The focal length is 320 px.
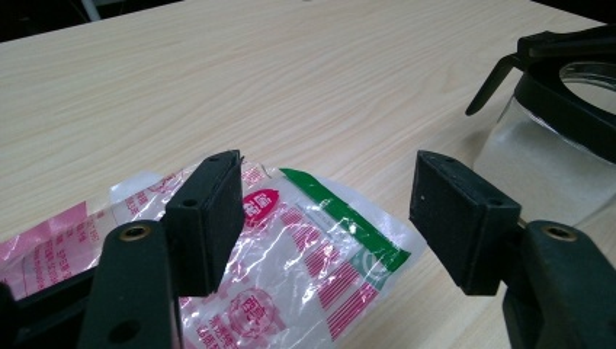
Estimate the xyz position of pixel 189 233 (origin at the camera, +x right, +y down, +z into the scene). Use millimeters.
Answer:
(-28, 14, 74)

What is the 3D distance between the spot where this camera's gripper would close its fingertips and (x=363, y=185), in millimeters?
114

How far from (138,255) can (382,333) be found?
13.6 centimetres

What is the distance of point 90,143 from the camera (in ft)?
0.804

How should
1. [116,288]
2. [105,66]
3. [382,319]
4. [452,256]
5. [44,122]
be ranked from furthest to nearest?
1. [105,66]
2. [44,122]
3. [382,319]
4. [452,256]
5. [116,288]

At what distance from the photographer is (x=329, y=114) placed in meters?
0.273

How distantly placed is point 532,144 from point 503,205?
0.432 feet

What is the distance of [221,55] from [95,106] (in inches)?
5.17

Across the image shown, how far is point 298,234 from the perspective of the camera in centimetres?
15.6

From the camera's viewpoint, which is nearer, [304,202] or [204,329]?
[204,329]

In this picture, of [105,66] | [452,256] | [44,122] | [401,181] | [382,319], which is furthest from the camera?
[105,66]

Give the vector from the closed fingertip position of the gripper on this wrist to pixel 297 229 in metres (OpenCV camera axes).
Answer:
(-0.015, 0.025, 0.046)

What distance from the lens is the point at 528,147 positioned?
0.177 m

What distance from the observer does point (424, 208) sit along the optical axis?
0.100m

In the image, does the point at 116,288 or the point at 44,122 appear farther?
the point at 44,122

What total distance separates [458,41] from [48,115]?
0.425 meters

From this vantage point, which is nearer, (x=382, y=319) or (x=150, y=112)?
(x=382, y=319)

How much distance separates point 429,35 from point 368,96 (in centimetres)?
15.6

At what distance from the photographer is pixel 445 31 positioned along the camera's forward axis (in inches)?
15.18

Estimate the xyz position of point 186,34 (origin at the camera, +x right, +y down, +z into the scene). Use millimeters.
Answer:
(-143, -166, 369)

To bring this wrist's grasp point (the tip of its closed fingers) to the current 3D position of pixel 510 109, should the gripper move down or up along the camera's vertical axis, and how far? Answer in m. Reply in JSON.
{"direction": "up", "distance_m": 0.040}

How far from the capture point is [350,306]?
0.134 m

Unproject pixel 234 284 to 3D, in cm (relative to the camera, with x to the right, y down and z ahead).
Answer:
(-3.4, 5.0, 14.4)

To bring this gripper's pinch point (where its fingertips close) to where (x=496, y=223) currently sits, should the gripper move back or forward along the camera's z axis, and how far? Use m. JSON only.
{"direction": "back", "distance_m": 0.038}

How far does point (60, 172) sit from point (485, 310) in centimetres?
28.9

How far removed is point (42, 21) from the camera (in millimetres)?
1526

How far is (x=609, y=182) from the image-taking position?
15.2 centimetres
